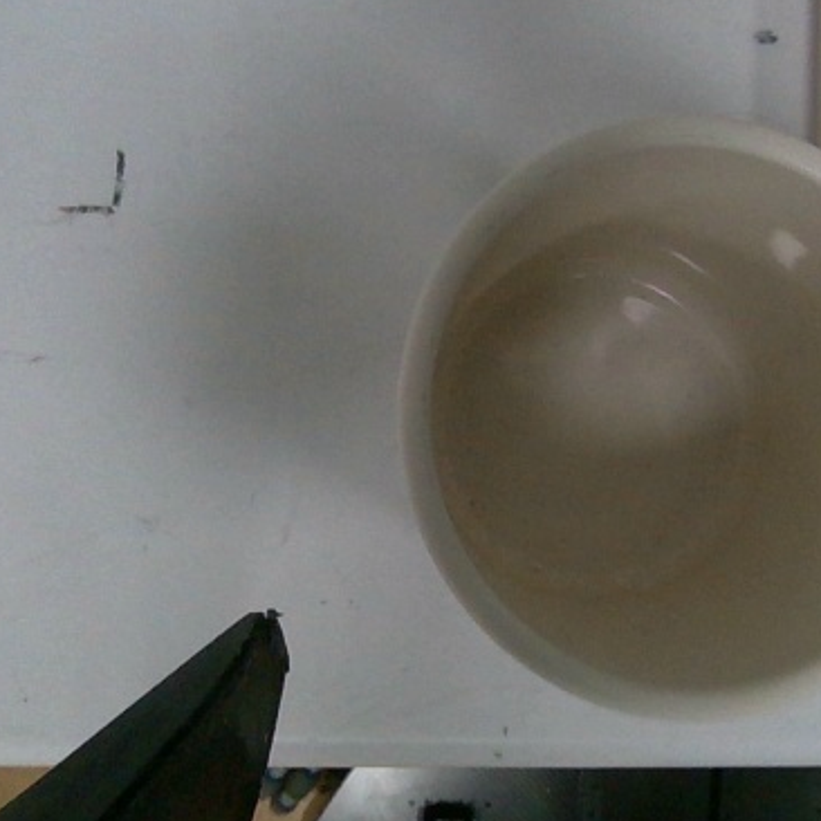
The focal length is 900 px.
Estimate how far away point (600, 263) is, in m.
0.216
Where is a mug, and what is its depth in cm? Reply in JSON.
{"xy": [689, 380], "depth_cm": 22.2}
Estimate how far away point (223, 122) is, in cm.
21.2
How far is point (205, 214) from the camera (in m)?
0.210
